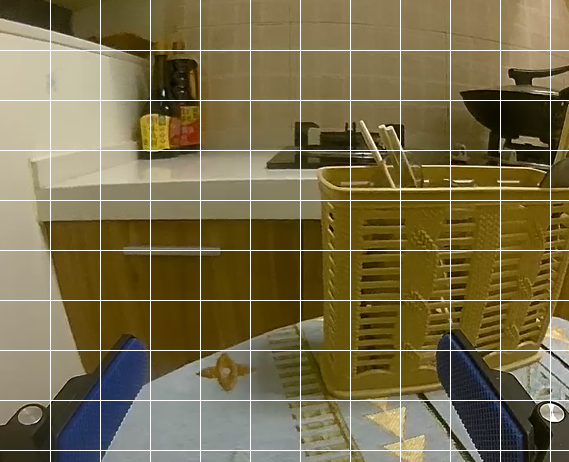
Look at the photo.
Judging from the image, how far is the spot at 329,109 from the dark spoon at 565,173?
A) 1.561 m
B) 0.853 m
B
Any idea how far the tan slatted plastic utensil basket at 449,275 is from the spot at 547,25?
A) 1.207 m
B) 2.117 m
A
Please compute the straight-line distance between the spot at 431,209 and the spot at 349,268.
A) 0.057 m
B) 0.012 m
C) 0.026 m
A
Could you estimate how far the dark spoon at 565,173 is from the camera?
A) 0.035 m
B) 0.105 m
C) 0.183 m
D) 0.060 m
C
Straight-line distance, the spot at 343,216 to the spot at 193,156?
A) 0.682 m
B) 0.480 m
A
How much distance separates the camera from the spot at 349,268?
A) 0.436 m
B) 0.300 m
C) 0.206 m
C
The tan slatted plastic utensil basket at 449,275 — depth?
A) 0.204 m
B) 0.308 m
A
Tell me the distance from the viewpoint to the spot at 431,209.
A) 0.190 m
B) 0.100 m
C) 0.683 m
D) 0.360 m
A
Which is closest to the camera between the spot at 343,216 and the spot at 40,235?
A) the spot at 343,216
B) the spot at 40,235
A
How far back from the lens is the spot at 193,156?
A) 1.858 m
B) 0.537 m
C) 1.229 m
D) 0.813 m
D
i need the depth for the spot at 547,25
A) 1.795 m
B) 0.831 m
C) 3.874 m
B
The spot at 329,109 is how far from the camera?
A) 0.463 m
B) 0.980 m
B
